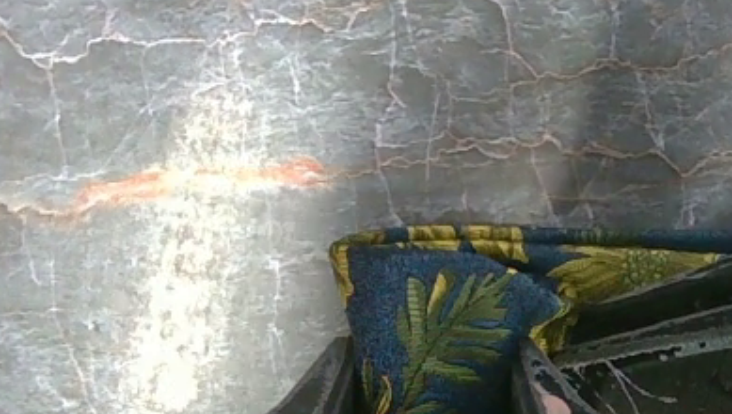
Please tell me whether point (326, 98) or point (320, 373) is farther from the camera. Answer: Point (326, 98)
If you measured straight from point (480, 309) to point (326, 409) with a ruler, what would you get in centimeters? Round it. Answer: Around 3 centimeters
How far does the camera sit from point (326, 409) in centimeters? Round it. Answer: Around 11 centimeters
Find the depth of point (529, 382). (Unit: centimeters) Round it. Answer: Around 11 centimeters
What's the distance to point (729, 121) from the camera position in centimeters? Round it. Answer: Around 18 centimeters
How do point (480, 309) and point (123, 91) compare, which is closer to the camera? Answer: Point (480, 309)
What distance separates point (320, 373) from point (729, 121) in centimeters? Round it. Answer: Around 12 centimeters
